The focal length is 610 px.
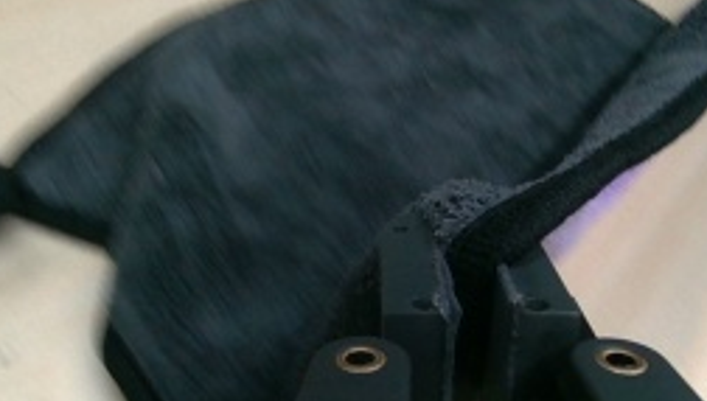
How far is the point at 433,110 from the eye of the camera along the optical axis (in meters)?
0.28

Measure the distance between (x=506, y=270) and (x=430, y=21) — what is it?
267mm

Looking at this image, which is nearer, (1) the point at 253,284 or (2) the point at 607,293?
(1) the point at 253,284

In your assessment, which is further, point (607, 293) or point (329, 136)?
point (329, 136)

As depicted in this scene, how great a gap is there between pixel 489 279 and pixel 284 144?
171mm

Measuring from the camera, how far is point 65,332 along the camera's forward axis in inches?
7.30

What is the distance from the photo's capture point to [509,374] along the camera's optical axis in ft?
0.25

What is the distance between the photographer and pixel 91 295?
19.5cm

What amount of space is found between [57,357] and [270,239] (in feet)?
0.24

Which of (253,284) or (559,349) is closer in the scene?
(559,349)

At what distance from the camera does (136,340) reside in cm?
18.1

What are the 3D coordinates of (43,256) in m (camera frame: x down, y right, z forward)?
(0.018, -0.099, 0.201)

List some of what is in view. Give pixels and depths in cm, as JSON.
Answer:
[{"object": "dark grey cloth", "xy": [366, 152], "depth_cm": 25.4}]

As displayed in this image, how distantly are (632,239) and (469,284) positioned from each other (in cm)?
18.5

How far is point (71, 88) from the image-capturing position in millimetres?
248

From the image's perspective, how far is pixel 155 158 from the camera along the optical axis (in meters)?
0.23

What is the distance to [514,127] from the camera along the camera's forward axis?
0.926 feet

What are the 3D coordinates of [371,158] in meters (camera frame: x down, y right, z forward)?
(-0.017, 0.008, 0.252)
